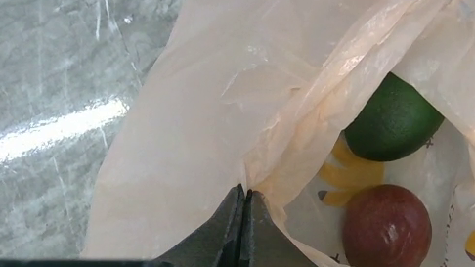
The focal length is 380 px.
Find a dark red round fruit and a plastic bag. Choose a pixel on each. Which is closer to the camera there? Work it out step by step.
Dark red round fruit: pixel (386, 228), depth ≈ 23.6 cm
Plastic bag: pixel (414, 5), depth ≈ 17.4 cm
Depths: 17.4 < 23.6
Answer: plastic bag
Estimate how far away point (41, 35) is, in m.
0.237
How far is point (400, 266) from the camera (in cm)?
23.3
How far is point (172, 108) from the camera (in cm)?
24.5
